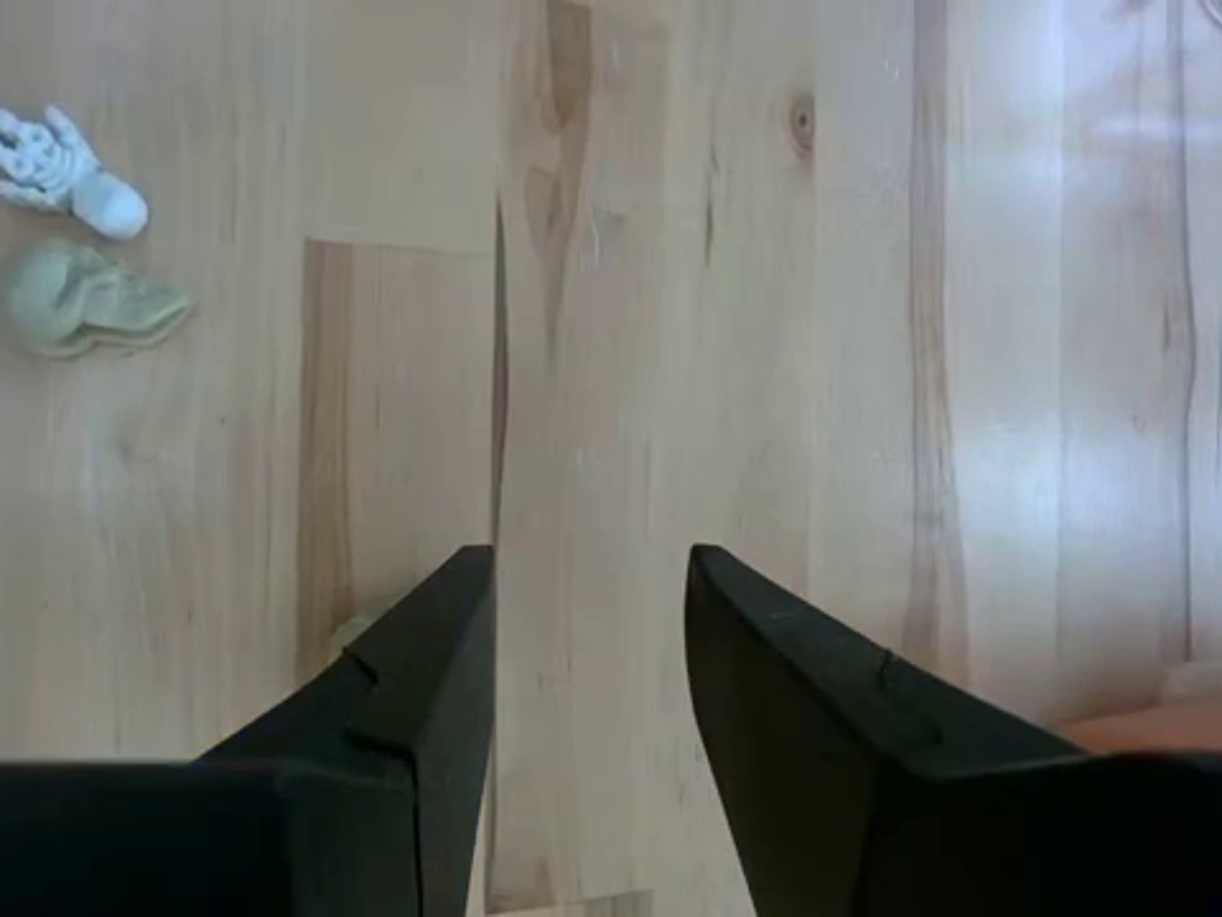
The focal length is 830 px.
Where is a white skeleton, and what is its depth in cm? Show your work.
Location: (57, 179)
Edges: (18, 203), (82, 138)
Span in the image = sqrt((82 - 18)**2 + (203 - 138)**2) = 91 px
True span ~ 1.8 cm
Distance = focal length * true span / span in the image = 830 * 1.8 / 91 = 16.4 cm
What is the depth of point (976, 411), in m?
0.236
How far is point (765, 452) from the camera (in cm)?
21.5
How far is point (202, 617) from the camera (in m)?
0.175
